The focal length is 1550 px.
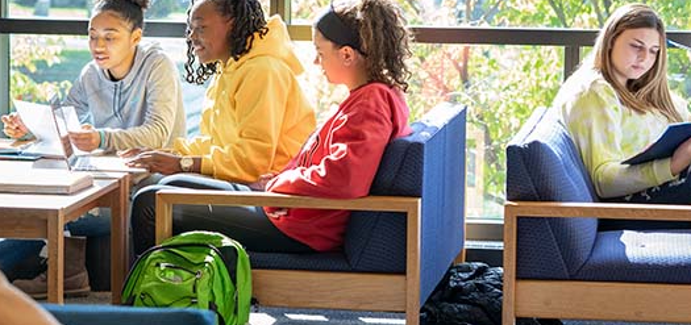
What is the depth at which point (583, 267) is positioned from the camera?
4.22m

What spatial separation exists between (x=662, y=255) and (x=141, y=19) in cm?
205

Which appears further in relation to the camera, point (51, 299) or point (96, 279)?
point (96, 279)

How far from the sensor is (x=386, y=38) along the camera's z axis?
176 inches

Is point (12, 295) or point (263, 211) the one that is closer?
point (12, 295)

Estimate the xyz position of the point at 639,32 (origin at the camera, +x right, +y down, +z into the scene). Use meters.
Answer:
(0.90, -0.40, 4.78)

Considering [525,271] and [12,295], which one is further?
[525,271]

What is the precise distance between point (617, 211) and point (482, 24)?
1545 millimetres

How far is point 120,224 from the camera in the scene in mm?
4479

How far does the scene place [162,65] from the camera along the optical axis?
17.3 ft

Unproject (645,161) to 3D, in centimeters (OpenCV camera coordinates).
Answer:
(87, 0, 450)

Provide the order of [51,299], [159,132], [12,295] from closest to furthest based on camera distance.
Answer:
[12,295] → [51,299] → [159,132]

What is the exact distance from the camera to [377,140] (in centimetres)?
423

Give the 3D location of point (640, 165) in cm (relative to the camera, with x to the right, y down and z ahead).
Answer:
(86, 1, 453)

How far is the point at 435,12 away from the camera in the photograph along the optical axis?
18.1 ft

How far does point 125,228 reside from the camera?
4.51 metres

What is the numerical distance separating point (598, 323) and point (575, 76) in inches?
32.4

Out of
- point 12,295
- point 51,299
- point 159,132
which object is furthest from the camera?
point 159,132

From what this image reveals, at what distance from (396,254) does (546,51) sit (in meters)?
1.48

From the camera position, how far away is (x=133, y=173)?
15.3ft

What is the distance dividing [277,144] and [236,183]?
7.2 inches

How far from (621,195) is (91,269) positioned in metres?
1.85

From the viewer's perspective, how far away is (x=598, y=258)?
424 cm
